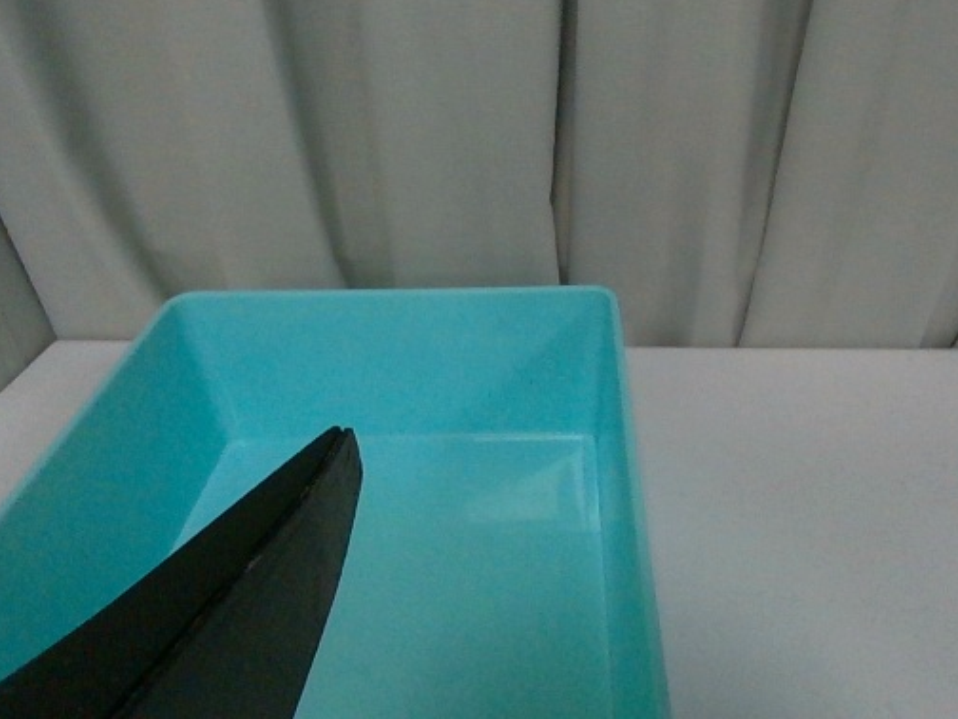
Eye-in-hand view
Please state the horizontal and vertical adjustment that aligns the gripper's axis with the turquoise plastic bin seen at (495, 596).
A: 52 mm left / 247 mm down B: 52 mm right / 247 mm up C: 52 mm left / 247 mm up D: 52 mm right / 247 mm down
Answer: A
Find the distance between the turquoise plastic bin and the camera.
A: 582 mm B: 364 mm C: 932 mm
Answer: B
